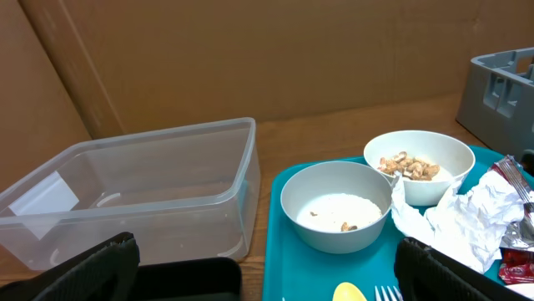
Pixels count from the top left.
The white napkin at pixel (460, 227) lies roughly 0.232 m from the fingertips.
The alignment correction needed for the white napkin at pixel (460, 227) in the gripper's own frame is 0.175 m right and 0.096 m down.
